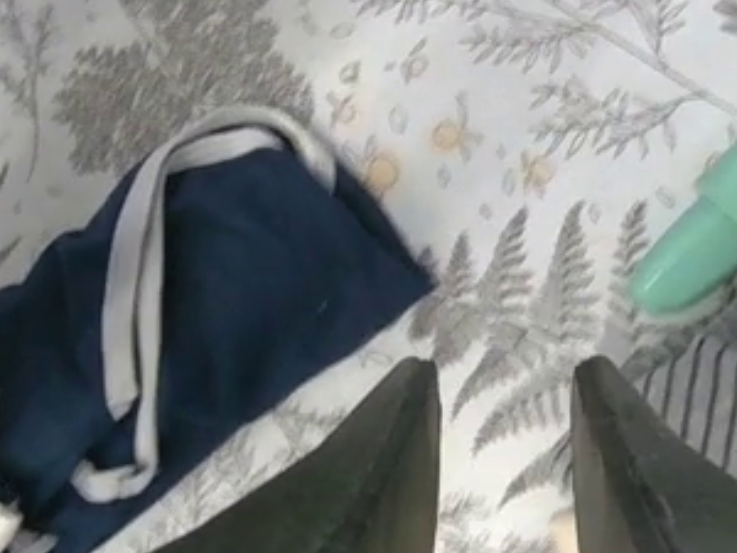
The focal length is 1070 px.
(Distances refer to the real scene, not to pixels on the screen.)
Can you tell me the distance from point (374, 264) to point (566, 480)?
9.0 centimetres

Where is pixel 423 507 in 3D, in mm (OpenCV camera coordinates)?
(7, 28, 131)

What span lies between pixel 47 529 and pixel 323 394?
9.7 centimetres

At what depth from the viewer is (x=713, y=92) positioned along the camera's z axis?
324 mm

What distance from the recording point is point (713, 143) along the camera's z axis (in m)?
0.322

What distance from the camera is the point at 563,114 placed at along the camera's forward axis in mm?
337

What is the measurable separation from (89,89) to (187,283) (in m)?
0.087

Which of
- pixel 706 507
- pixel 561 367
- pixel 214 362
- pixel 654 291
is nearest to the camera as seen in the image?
pixel 706 507

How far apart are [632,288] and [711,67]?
0.080 metres

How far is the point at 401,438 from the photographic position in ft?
0.364

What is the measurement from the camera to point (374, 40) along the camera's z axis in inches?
14.21

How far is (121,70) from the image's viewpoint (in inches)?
15.25

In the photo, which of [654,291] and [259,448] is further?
[259,448]

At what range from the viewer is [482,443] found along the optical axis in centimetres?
32.8

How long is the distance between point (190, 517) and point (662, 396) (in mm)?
161

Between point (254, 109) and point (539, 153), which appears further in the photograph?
point (254, 109)

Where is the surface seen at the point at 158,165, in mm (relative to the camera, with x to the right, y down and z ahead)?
(-67, -37, 360)

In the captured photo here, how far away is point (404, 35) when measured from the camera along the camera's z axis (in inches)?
14.09

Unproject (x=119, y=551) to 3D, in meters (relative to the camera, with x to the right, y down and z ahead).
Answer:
(-0.079, 0.088, 0.357)

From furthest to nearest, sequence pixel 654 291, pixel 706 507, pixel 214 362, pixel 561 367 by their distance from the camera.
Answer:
pixel 214 362 → pixel 561 367 → pixel 654 291 → pixel 706 507

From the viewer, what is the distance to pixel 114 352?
1.157 feet

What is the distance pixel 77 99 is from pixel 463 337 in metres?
0.165

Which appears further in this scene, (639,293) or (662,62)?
(662,62)
